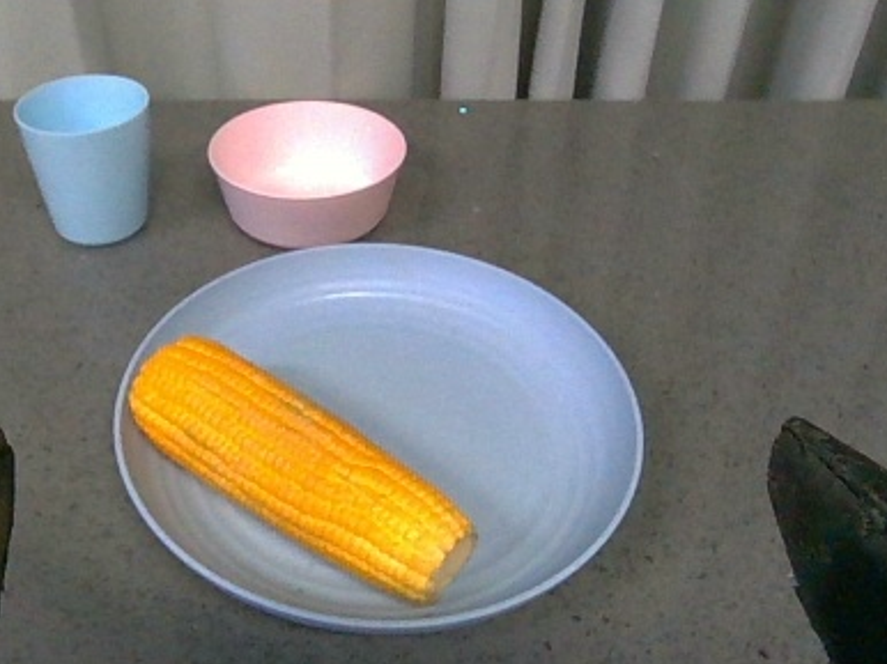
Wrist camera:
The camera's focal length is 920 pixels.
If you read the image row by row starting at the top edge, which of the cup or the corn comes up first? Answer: the cup
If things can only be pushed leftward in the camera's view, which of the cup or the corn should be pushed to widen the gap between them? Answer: the cup
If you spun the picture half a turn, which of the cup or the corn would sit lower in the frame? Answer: the cup
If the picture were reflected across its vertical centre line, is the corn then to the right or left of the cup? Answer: left
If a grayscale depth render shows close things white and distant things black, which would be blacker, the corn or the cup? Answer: the cup
